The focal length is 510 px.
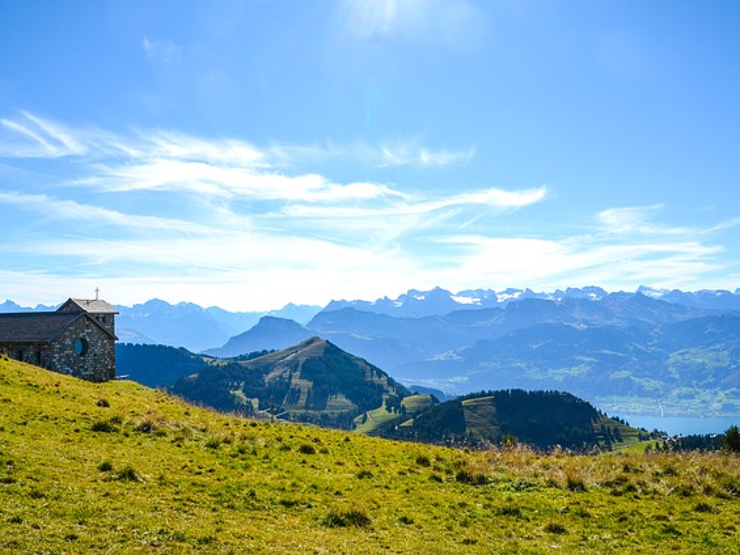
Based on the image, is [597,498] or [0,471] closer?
[0,471]

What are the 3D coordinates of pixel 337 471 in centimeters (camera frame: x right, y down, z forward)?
(-158, 926, 2428)

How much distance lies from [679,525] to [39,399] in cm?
3312

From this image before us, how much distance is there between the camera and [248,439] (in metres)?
28.7

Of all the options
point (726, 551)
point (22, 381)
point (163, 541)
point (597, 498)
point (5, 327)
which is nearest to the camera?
point (163, 541)

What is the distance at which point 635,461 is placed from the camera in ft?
89.9

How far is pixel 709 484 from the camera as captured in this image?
73.3 feet

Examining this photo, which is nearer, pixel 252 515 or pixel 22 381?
pixel 252 515

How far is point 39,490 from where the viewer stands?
15518mm

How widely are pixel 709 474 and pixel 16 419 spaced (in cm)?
3273

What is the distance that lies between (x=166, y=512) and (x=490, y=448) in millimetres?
22921

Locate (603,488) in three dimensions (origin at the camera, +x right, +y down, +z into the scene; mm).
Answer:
(10290, 9364, 23033)

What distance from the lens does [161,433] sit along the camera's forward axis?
26.9 metres

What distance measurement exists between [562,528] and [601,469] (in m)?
10.00

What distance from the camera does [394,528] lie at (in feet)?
55.4

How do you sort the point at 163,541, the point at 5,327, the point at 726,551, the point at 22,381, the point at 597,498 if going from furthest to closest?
the point at 5,327, the point at 22,381, the point at 597,498, the point at 726,551, the point at 163,541

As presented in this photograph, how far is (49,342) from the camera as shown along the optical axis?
52.7 meters

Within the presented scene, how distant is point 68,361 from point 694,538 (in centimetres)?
5804

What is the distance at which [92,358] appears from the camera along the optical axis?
5773 cm

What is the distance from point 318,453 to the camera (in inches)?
1100

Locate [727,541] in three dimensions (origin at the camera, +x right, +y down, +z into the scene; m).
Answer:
(11.15, 8.25, 16.41)

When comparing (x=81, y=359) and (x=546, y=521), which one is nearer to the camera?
(x=546, y=521)

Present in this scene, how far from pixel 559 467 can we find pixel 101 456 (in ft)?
70.7
